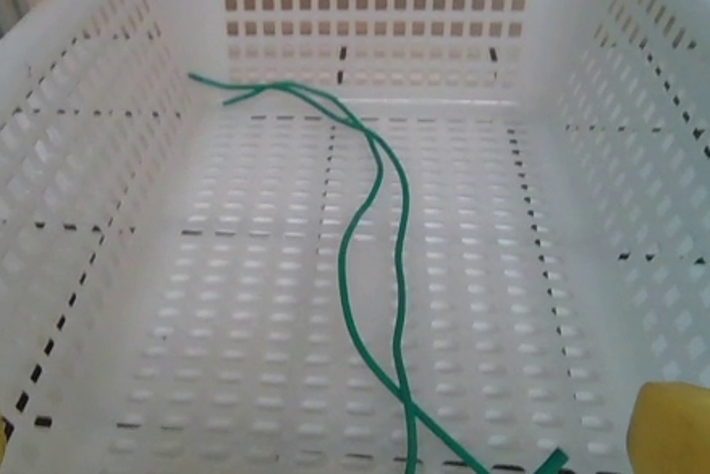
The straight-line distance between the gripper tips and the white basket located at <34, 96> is 18.8cm.
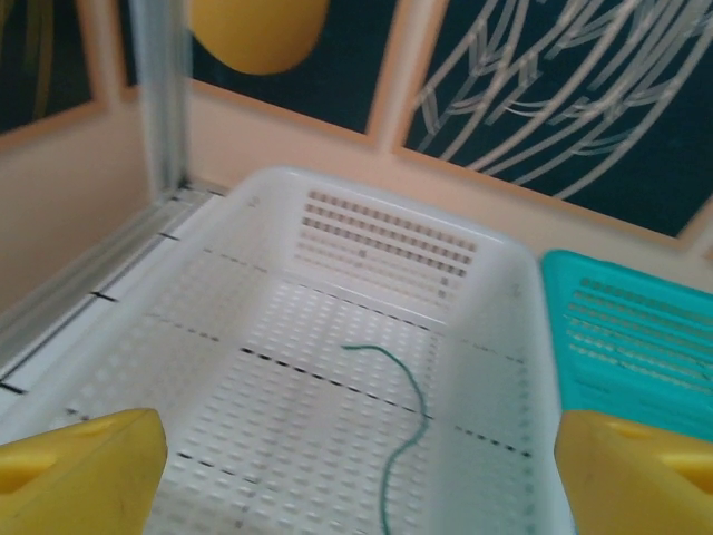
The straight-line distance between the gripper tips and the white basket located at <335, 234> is 34.5cm.
